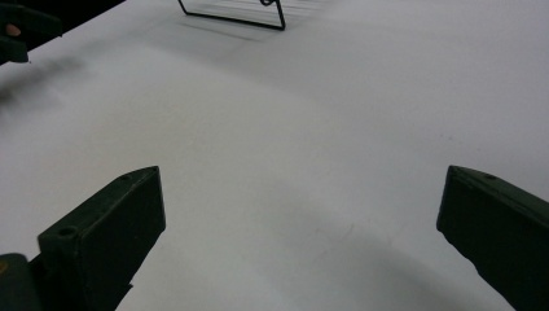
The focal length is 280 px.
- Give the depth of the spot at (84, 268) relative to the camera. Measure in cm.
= 5.6
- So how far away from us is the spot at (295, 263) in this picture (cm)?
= 13.8
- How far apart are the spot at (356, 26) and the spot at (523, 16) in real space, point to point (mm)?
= 128
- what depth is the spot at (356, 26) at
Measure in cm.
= 27.2
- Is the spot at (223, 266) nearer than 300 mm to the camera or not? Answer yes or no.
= yes
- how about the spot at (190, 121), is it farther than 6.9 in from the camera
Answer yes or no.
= yes
